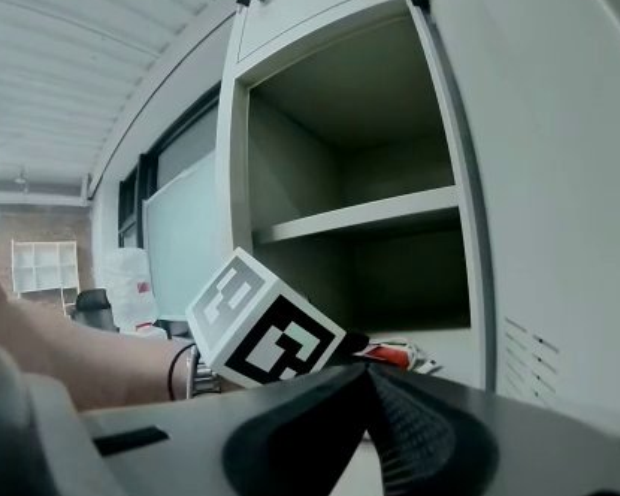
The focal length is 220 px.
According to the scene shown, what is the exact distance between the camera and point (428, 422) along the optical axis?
54mm

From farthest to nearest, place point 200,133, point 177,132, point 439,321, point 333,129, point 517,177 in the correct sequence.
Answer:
1. point 177,132
2. point 200,133
3. point 333,129
4. point 439,321
5. point 517,177

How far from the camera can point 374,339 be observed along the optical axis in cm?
38.9

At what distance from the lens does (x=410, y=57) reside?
23.8 cm

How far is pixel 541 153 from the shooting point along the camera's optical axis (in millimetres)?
57

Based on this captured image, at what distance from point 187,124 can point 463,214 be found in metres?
2.589

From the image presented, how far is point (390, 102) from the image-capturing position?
360 millimetres

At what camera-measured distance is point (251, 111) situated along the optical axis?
0.322 meters

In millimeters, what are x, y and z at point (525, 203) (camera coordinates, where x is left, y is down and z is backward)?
(-103, -23, -78)

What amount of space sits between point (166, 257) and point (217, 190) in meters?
2.230

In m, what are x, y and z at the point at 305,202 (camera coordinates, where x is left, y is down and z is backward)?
(0.010, -0.089, -0.443)

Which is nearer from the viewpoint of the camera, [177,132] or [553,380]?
[553,380]

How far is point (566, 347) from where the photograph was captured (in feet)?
0.154

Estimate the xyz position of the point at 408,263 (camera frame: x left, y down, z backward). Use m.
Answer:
(-0.249, 0.040, -0.535)

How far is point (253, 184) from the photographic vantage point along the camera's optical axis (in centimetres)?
32.7

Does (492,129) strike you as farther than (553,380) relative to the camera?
Yes

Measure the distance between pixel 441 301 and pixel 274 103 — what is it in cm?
55.7

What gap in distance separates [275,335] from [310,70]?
327 millimetres

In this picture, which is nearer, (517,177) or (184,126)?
(517,177)

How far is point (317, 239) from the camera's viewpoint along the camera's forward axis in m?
0.458

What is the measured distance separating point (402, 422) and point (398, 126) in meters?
0.552

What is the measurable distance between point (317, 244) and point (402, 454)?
403 millimetres

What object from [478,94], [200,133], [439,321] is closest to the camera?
[478,94]
